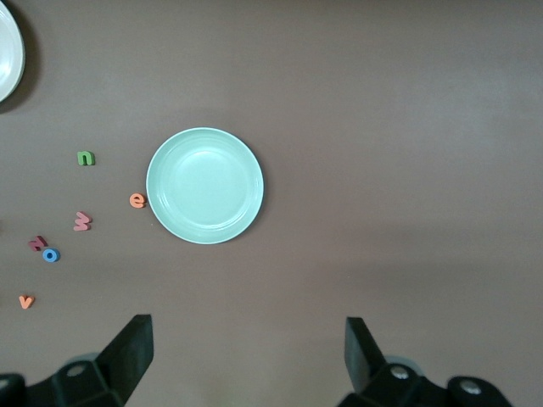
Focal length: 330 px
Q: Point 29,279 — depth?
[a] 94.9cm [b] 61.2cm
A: [b] 61.2cm
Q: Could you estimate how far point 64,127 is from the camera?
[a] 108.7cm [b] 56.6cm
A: [b] 56.6cm
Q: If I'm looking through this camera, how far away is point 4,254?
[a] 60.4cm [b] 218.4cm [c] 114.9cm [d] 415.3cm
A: [a] 60.4cm
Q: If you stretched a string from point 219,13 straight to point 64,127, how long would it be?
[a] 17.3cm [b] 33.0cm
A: [b] 33.0cm
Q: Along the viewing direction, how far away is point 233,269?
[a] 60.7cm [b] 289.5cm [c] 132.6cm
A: [a] 60.7cm
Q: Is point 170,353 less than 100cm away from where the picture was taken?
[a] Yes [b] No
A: [a] Yes
